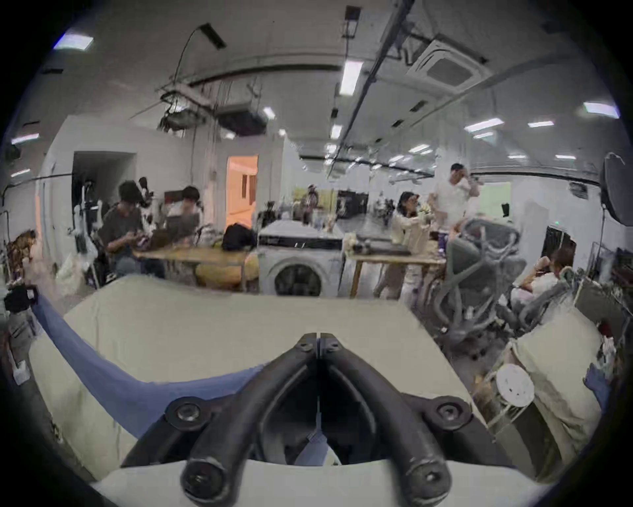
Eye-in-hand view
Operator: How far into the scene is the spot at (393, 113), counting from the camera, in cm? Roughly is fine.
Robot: 604 centimetres or so.
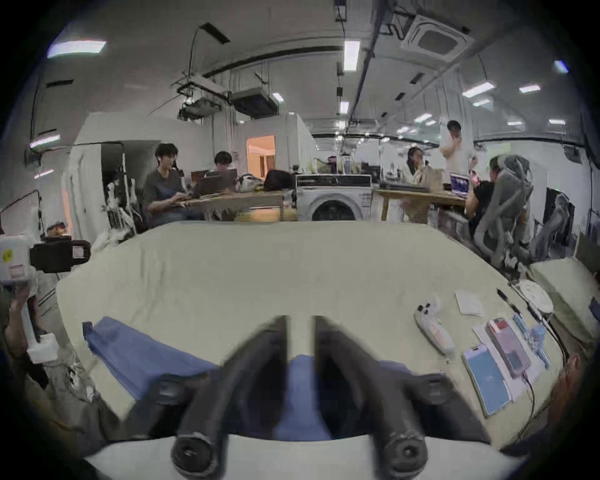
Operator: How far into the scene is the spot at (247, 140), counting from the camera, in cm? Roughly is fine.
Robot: 568 centimetres or so.
